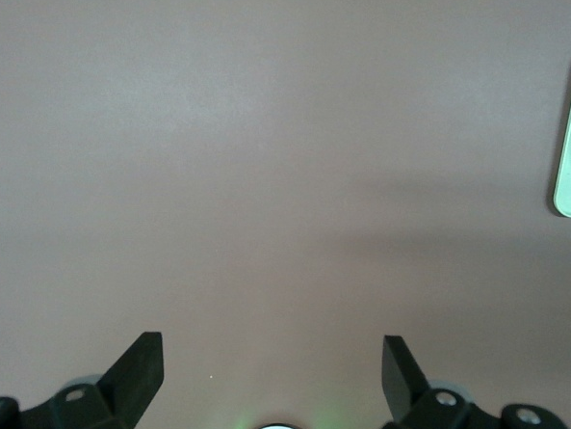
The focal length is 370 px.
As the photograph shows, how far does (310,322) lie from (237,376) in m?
0.175

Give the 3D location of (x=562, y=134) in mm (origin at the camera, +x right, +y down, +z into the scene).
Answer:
(441, -127, 576)

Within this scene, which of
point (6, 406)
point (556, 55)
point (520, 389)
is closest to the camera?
point (6, 406)

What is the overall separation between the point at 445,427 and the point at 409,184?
548mm

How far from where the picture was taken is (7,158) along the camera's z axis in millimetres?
632

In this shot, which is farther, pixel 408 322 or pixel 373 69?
pixel 408 322

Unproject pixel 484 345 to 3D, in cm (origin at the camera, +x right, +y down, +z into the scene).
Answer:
(35.7, 23.5, 65.3)

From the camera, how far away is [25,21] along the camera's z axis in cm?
58.7

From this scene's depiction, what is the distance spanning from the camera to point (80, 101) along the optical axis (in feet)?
1.991

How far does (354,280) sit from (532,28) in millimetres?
478

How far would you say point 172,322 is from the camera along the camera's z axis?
2.221 ft

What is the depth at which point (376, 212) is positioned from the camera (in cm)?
61.6

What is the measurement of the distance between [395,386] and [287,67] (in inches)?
21.11

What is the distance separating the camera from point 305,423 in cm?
70.4

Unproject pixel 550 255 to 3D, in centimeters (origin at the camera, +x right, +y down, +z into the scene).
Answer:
(45.0, 7.0, 61.5)

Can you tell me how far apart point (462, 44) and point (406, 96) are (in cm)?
11.2

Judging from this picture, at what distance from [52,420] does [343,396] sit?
67.6 centimetres

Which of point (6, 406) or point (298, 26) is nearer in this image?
point (6, 406)

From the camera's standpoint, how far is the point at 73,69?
59.7 centimetres

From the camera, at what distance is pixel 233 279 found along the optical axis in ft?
2.144

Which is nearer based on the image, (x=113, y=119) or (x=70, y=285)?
(x=113, y=119)

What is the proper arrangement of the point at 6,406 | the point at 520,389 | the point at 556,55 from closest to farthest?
1. the point at 6,406
2. the point at 556,55
3. the point at 520,389

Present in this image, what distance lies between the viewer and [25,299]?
0.682m
